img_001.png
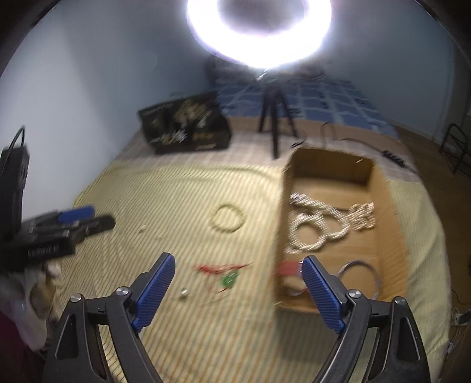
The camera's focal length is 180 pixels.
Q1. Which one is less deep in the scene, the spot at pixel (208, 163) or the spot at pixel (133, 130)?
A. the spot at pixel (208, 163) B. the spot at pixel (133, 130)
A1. A

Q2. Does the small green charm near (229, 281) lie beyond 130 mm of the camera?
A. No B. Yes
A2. B

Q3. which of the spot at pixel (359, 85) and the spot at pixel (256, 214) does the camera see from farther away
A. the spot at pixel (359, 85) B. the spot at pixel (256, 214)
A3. A

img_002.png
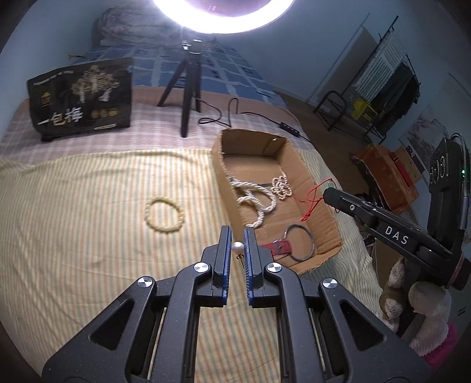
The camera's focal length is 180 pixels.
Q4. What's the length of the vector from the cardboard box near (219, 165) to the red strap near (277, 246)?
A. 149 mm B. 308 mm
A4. A

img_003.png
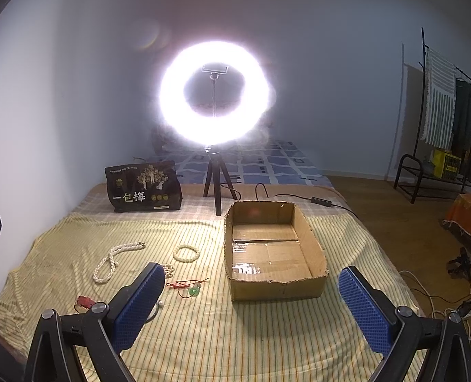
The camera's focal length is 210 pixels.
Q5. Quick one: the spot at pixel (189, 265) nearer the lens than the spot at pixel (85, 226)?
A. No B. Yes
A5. B

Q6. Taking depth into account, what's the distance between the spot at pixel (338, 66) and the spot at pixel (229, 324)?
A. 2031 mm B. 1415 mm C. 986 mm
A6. A

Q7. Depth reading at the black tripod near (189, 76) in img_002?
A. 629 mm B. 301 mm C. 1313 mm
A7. B

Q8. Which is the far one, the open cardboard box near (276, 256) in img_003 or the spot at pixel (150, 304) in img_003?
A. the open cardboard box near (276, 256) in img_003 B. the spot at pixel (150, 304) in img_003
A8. A

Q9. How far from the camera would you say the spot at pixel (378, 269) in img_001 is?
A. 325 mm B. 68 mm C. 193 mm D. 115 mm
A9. C

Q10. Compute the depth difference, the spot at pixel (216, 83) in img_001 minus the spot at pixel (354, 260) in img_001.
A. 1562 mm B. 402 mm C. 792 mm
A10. C

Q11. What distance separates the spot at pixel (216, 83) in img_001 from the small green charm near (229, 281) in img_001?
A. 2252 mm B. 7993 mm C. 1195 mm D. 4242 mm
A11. C

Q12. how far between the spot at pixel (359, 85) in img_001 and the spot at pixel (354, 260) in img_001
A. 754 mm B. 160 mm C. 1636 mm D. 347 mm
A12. C

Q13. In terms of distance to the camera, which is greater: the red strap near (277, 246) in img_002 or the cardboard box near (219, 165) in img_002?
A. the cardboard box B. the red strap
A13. A

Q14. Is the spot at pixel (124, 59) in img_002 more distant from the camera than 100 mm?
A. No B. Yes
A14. B

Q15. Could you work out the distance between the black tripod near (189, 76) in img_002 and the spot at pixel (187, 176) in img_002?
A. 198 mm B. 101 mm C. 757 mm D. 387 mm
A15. A

